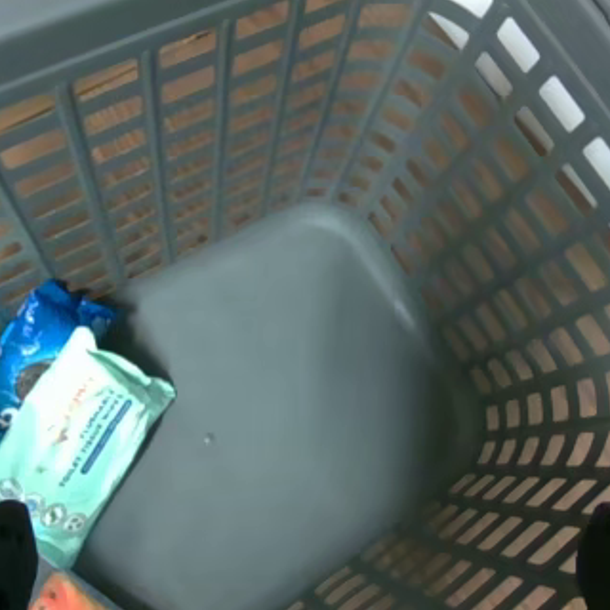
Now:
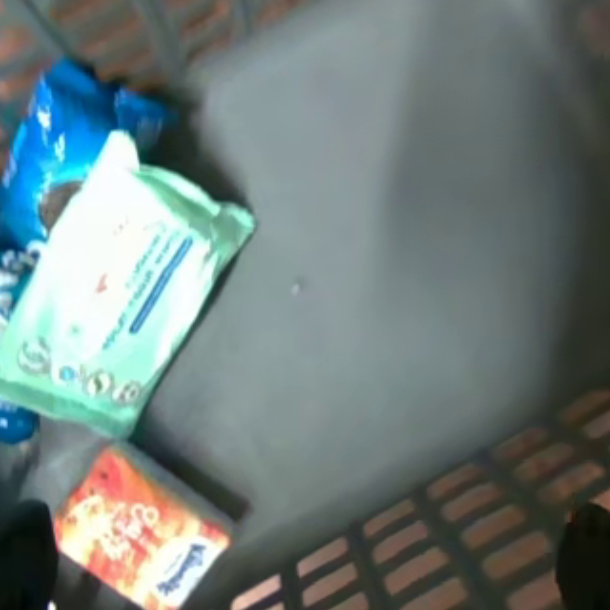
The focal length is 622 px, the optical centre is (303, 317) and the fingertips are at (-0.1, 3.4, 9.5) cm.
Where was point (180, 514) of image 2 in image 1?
out of view
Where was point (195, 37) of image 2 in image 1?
[135, 266]
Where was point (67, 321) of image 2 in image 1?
[34, 463]
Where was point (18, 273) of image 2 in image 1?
out of view
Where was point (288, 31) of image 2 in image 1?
[200, 260]
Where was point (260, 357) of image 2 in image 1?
[179, 494]
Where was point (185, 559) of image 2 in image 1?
out of view
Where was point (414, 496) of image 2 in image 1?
[304, 598]
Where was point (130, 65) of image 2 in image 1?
[91, 284]
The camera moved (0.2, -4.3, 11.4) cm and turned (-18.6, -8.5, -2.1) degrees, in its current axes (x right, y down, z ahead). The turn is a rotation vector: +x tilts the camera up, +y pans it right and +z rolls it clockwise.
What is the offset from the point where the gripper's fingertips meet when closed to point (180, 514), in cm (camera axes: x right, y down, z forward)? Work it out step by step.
In image 1: out of view, so can't triangulate
Estimated depth ~ 29.3 cm
Right of the camera = (x - centre x) * depth / focal length = (180 - 303) * 29.3 / 622 = -5.8 cm
Down from the camera = (y - centre y) * depth / focal length = (514 - 317) * 29.3 / 622 = 9.3 cm
From the fingertips = (right, down, depth) - fingertips = (-5.8, 9.3, 29.3) - (-0.1, 3.4, 9.5) = (-5.7, 5.9, 19.8) cm
Between the fingers? no
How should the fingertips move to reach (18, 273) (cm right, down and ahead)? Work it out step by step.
In image 1: out of view, so can't triangulate
Estimated depth ~ 29.1 cm
Right of the camera ~ -13.5 cm
Down from the camera ~ -2.1 cm
From the fingertips = (right, down, depth) - fingertips = (-13.5, -2.1, 29.1) - (-0.1, 3.4, 9.5) = (-13.4, -5.5, 19.6) cm
Between the fingers? no
